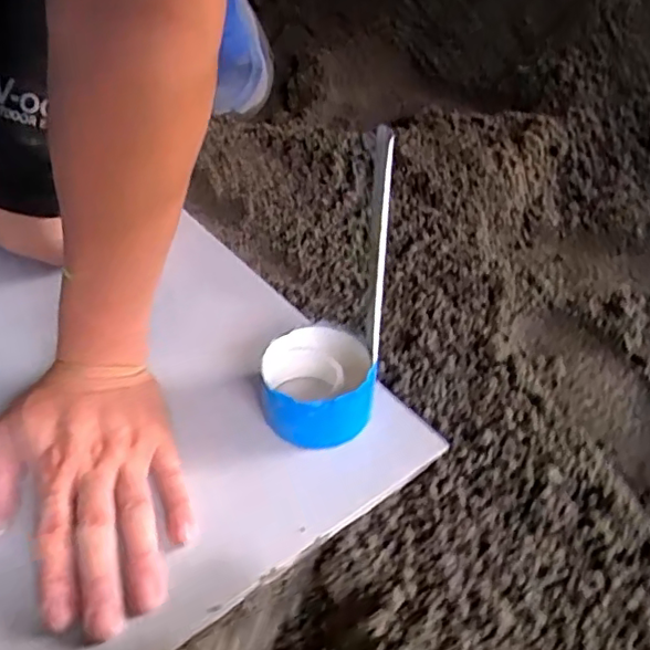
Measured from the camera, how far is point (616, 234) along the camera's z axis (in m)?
0.65

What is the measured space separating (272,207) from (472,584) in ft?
1.31

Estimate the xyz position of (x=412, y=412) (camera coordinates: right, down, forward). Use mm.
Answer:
(60, 60, 450)

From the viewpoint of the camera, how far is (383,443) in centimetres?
43.4

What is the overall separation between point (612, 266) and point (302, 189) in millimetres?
313

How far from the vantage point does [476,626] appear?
1.141 ft

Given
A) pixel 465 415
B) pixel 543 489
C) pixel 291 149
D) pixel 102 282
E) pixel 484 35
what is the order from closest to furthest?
pixel 102 282 → pixel 543 489 → pixel 465 415 → pixel 291 149 → pixel 484 35

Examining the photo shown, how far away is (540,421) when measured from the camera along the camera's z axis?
0.45 metres

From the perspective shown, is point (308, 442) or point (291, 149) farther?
point (291, 149)

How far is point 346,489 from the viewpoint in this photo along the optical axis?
41.3cm

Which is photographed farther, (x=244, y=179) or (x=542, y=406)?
(x=244, y=179)

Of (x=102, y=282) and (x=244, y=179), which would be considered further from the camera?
(x=244, y=179)

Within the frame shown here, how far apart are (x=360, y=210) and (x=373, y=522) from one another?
1.084 feet

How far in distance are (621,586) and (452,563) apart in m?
0.09

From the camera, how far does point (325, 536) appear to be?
15.20 inches

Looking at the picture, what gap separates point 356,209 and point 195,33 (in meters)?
0.35

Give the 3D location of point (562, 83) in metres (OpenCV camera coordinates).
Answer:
(0.286, -0.291, 0.782)

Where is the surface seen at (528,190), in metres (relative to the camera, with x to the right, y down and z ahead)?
(0.211, -0.139, 0.675)

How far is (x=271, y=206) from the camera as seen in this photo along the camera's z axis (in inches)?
25.29

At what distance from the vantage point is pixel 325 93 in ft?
2.88

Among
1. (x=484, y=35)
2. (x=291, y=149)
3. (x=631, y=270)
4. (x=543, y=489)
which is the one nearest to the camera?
(x=543, y=489)

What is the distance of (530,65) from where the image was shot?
0.83 metres

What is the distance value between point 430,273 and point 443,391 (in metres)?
0.13
